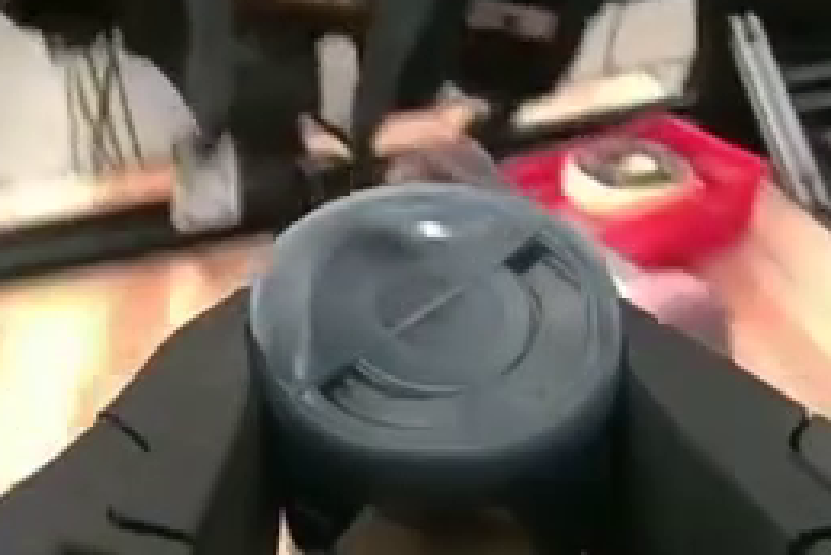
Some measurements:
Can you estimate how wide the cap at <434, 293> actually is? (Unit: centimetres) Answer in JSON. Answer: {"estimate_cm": 3.1}
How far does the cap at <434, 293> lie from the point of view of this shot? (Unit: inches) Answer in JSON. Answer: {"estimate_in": 3.5}
